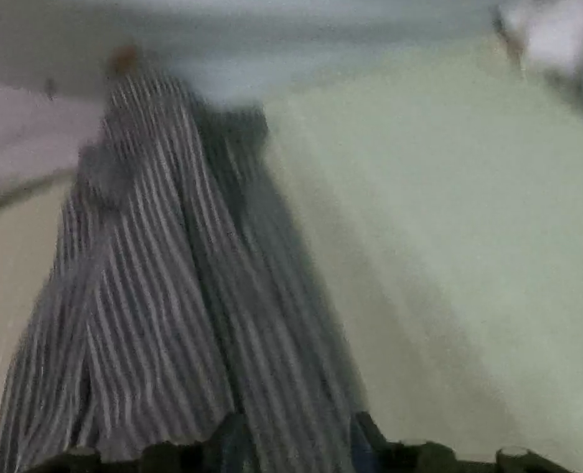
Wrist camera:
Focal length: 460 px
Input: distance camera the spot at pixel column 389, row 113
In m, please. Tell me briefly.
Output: Around 0.435 m.
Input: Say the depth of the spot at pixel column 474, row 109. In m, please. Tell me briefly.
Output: 0.411 m.
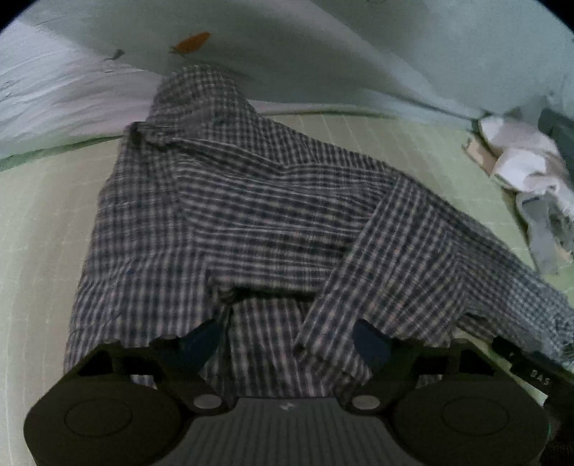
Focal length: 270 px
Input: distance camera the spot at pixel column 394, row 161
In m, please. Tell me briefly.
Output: Around 0.340 m.
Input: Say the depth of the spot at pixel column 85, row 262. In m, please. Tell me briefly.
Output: 0.204 m.
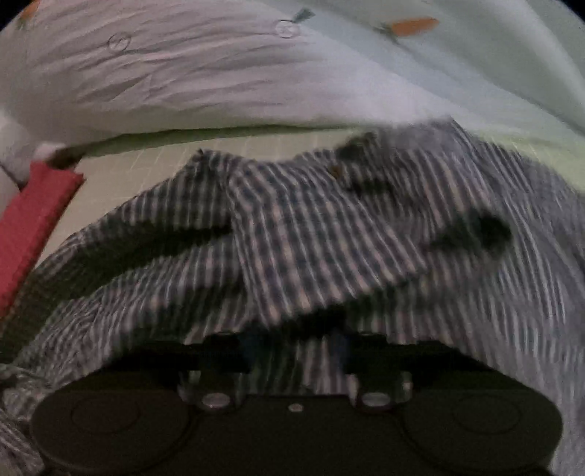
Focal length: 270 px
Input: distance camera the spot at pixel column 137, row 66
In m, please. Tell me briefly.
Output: Around 0.210 m.
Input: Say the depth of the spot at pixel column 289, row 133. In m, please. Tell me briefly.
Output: 0.292 m.
